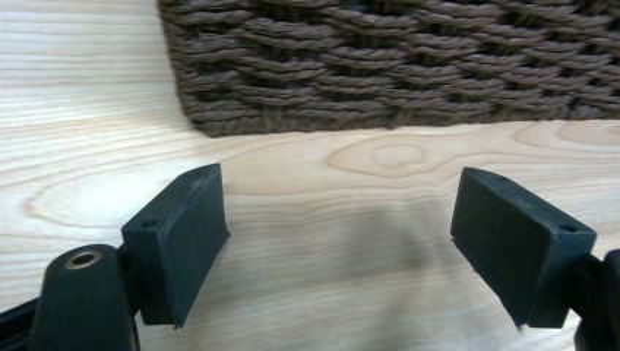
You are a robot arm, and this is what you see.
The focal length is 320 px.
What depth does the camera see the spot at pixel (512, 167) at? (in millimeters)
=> The depth is 139 millimeters.
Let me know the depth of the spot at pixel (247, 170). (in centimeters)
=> About 11.6 centimeters from the camera.
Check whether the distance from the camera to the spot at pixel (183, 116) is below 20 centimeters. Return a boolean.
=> true
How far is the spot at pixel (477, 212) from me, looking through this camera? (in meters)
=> The camera is 0.085 meters from the spot at pixel (477, 212).
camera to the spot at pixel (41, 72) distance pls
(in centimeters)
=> Roughly 13.0 centimeters.
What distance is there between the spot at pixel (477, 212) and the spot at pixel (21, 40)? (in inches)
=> ~7.6 inches
